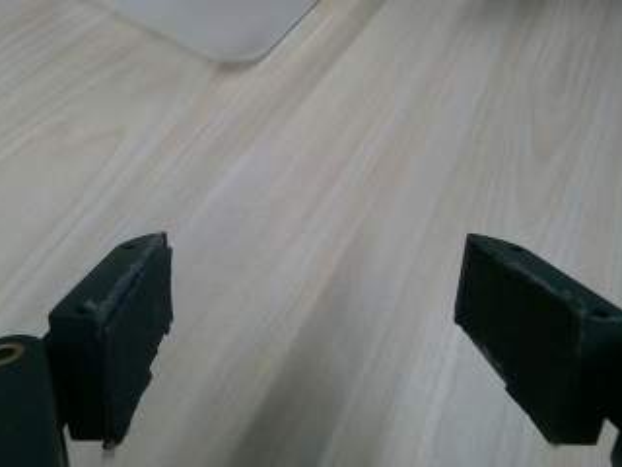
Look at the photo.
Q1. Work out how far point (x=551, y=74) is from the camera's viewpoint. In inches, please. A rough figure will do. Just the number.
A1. 10

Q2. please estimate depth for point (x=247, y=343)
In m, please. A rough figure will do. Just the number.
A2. 0.14

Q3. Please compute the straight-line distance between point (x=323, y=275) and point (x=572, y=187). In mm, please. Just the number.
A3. 130

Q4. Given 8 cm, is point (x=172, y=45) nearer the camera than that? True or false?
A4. false

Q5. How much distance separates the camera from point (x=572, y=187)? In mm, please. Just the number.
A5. 202

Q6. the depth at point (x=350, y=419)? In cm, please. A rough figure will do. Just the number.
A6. 13

